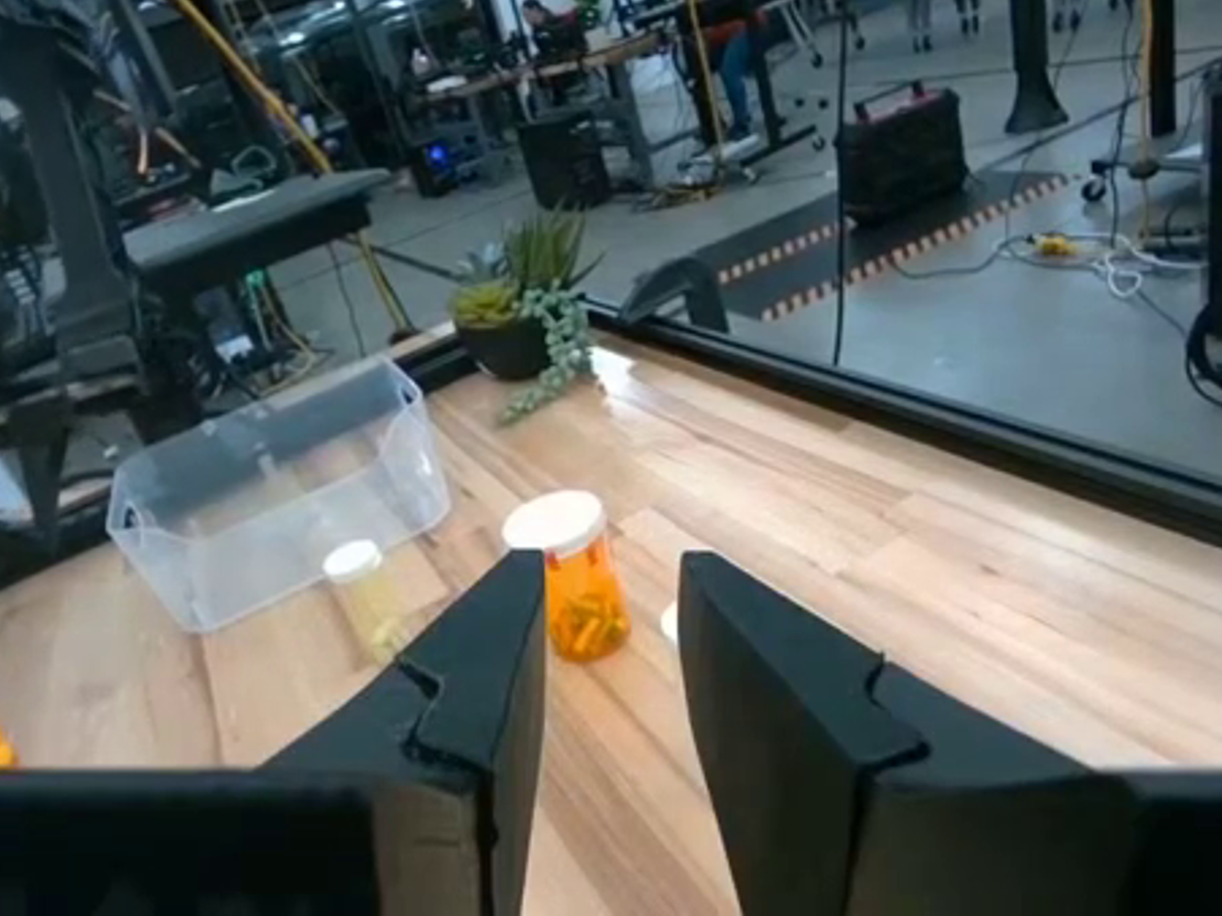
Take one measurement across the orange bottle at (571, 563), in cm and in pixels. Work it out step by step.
Real span ≈ 7.7 cm
Endpoints: (541, 496), (611, 649)
Span in the image = √((611 - 541)² + (649 - 496)²) = 168 px
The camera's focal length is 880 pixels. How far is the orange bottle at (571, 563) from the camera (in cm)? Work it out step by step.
Depth = focal length × real span / span in the image = 880 × 7.7 / 168 = 40.3 cm
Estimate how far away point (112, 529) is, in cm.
49.8
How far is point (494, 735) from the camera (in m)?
0.063
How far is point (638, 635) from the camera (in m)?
0.409
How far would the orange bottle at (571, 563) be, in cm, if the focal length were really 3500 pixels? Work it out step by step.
Depth = focal length × real span / span in the image = 3500 × 7.7 / 168 = 160.4 cm
